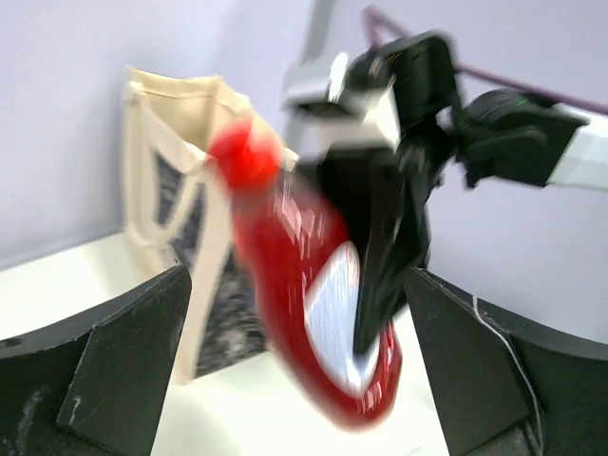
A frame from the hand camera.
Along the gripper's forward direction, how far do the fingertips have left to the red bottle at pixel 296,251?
0.049 m.
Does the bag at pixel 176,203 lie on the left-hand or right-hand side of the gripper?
Left.
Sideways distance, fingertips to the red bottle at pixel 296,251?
Left: 0.003 m.
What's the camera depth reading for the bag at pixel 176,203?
0.468 m.
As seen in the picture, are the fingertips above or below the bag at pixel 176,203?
Below.
